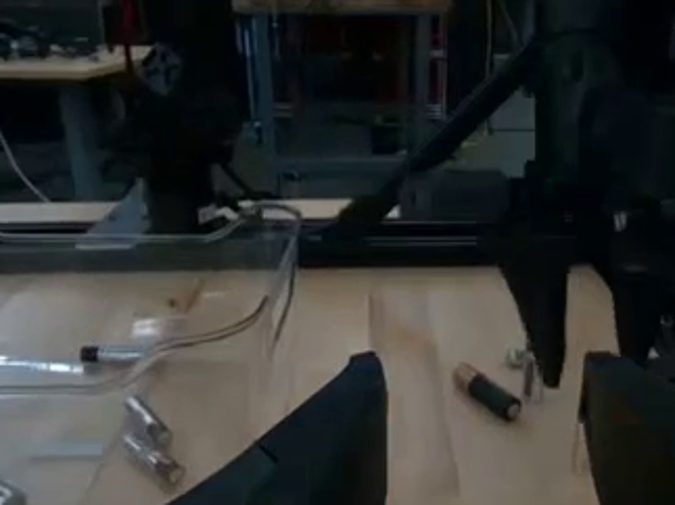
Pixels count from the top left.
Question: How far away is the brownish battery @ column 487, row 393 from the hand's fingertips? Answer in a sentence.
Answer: It measures 0.296 m.

